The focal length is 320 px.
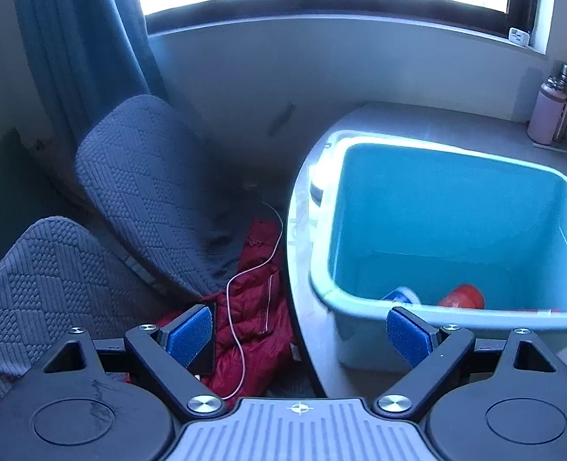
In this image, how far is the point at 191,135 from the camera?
0.856 metres

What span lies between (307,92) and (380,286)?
2.137ft

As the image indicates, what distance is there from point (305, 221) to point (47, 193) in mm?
1148

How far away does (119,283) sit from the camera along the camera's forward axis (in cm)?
59.1

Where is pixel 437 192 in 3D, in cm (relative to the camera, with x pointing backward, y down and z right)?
(-37.0, -4.8, 19.1)

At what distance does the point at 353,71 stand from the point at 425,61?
205mm

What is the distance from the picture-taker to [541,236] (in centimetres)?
34.6

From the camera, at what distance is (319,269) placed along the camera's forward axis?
0.787 feet

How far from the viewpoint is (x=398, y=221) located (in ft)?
1.351

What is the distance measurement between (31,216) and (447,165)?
51.79 inches

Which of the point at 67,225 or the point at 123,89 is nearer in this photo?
the point at 67,225

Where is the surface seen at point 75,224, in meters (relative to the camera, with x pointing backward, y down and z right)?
(-0.517, -0.012, -0.390)

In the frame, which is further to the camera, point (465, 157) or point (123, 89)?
point (123, 89)

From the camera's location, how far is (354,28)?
27.93 inches

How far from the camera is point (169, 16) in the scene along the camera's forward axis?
2.753 ft

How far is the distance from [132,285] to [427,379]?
0.661 m

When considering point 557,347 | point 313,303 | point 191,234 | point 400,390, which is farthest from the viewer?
point 191,234

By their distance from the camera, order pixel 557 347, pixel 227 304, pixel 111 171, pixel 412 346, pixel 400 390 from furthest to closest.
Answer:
1. pixel 227 304
2. pixel 111 171
3. pixel 557 347
4. pixel 412 346
5. pixel 400 390

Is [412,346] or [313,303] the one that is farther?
[313,303]

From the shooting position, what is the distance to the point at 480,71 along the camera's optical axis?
697mm

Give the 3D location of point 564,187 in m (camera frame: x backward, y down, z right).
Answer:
(-0.297, -0.057, 0.359)

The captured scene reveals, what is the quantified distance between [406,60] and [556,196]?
59.7cm

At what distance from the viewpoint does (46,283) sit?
0.443m
